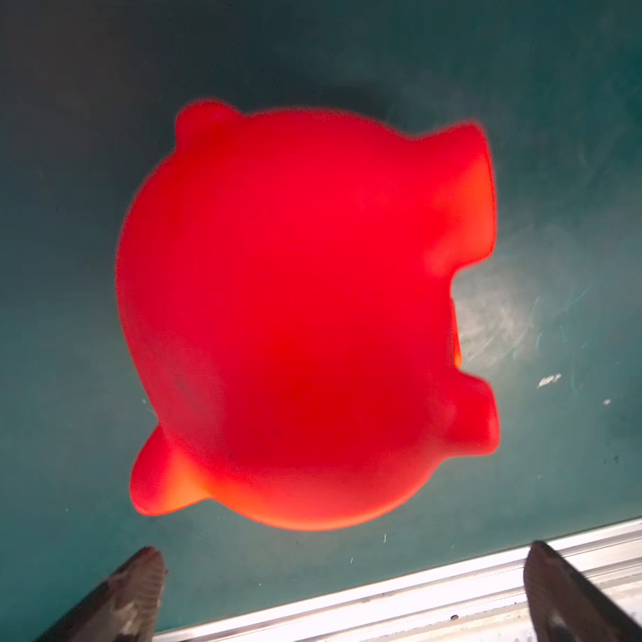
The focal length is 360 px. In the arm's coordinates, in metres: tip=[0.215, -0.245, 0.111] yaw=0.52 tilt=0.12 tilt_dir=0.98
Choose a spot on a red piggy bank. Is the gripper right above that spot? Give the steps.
Red piggy bank: pixel (305, 226)
Going straight down, the gripper lands at: (321, 354)
Error right in the picture ~ -0.006 m
Error up in the picture ~ 0.074 m
Picture right, in the arm's axes = (cos(yaw), sin(yaw)) = (cos(0.52), sin(0.52)) = (0.868, 0.497)
Picture up, in the arm's axes = (-sin(yaw), cos(yaw)) = (-0.497, 0.868)
Move = error right * picture right + error up * picture up = -0.006 * (0.868, 0.497) + 0.074 * (-0.497, 0.868) = (-0.042, 0.061) m
New position = tip + move = (0.215, -0.245) + (-0.042, 0.061) = (0.173, -0.184) m
Length of the move = sqrt((-0.042)**2 + 0.061**2) = 0.074 m
Lined up (within 0.02 m)? 0.074 >= 0.02, so no
